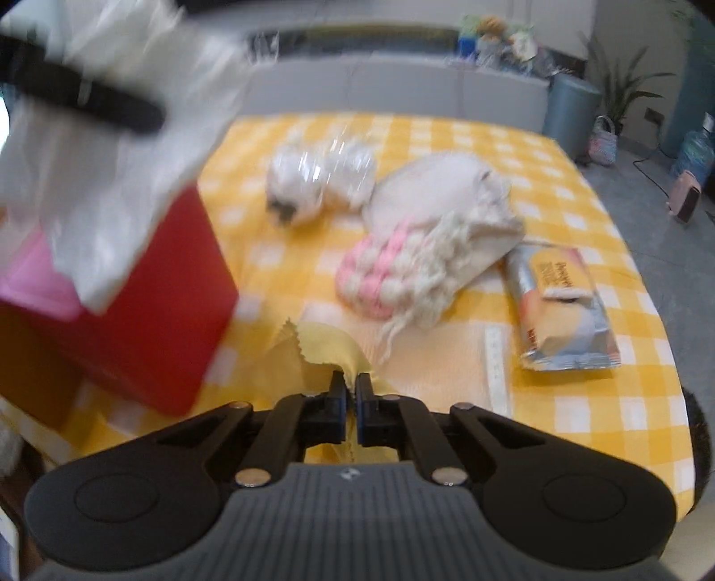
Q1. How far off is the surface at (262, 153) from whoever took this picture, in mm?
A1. around 415mm

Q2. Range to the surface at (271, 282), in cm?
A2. around 26.9cm

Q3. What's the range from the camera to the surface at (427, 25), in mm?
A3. around 1215mm

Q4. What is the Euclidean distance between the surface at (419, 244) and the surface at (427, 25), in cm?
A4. around 170.2cm

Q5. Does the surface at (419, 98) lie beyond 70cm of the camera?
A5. yes

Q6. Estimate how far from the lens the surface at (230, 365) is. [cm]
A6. around 22.3cm

